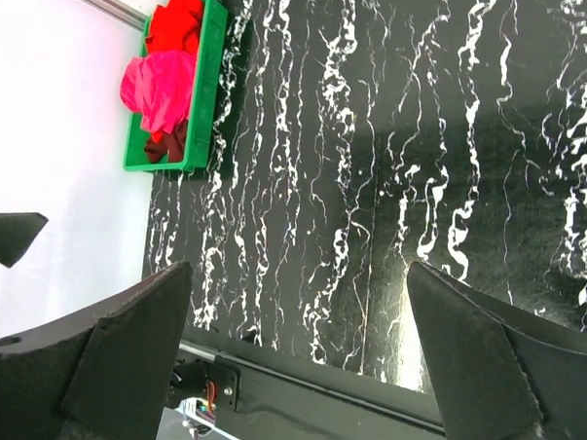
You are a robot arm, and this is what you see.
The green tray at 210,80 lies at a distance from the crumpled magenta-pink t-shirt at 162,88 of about 9.8 cm.
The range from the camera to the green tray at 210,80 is 78.1 cm.
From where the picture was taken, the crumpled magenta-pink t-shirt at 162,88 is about 77.0 cm away.
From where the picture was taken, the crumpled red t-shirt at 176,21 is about 79.9 cm away.
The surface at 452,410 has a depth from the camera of 10.6 cm.
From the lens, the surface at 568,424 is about 6.2 cm away.
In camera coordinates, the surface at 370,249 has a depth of 54.2 cm.
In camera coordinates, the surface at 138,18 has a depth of 91.4 cm.
